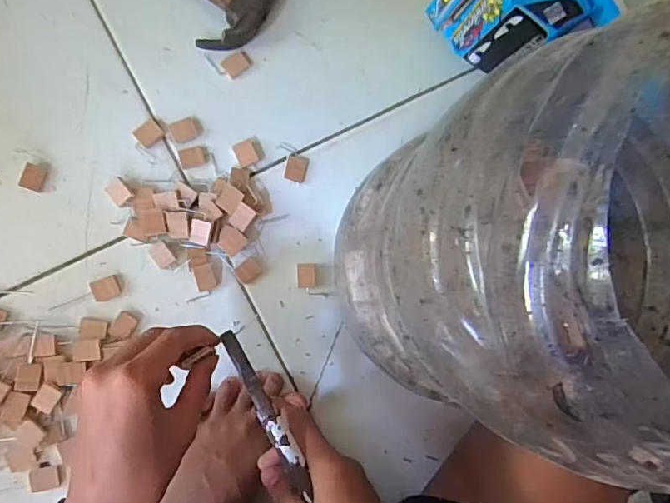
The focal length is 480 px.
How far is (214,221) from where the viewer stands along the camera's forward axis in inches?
18.11

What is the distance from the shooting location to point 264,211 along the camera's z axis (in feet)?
1.59

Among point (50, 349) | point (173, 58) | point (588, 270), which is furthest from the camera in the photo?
point (173, 58)

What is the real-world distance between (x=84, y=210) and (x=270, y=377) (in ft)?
0.79

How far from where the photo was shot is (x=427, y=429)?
514mm

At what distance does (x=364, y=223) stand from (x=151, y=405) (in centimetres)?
20.0

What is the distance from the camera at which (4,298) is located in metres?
0.42

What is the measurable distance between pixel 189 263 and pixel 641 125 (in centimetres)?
38.6

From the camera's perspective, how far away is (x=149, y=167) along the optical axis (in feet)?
1.52

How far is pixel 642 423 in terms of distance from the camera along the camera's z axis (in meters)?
0.19

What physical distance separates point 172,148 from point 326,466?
326 mm

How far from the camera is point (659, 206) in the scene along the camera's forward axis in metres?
0.39

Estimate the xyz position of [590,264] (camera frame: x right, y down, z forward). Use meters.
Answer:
(0.090, 0.005, 0.178)

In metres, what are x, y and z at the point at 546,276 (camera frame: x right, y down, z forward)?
(0.080, 0.010, 0.190)

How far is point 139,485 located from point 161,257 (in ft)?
0.75

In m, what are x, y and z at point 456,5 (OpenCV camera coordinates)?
(0.116, -0.238, 0.490)

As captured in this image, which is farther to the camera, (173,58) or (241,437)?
(173,58)

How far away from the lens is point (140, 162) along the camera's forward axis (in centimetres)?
46.3

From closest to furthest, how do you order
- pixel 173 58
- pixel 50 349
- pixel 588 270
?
1. pixel 588 270
2. pixel 50 349
3. pixel 173 58

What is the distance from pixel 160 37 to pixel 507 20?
0.33m

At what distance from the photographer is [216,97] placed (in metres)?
0.48

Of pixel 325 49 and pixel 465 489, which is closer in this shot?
pixel 465 489

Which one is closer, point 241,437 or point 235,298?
point 241,437
